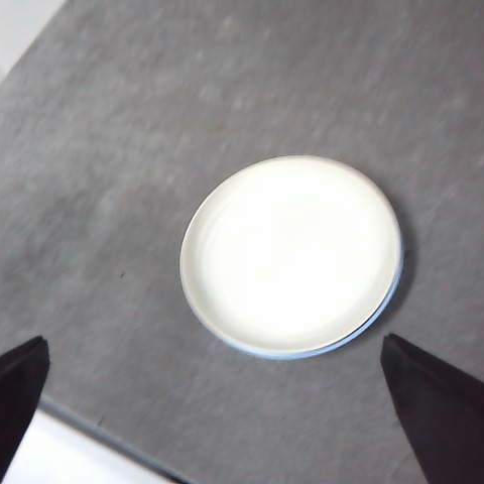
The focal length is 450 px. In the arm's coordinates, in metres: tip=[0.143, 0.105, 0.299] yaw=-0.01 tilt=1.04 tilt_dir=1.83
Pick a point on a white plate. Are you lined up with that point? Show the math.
White plate: at (290, 254)
Going straight down, the gripper lands at: (371, 483)
Offset right in the image: about -0.036 m
Offset up in the image: about 0.198 m
Image right, in the arm's axes = (cos(yaw), sin(yaw)) = (cos(-0.01), sin(-0.01)) = (1.000, -0.010)
Image up, in the arm's axes = (-sin(yaw), cos(yaw)) = (0.010, 1.000)
Move = offset right * image right + offset up * image up = -0.036 * (1.000, -0.010) + 0.198 * (0.010, 1.000) = (-0.034, 0.198) m
Target = tip + move = (0.143, 0.105) + (-0.034, 0.198) = (0.109, 0.303) m
Length of the move = sqrt((-0.034)^2 + 0.198^2) = 0.201 m
Lined up (within 0.02 m)? 0.201 >= 0.02, so no
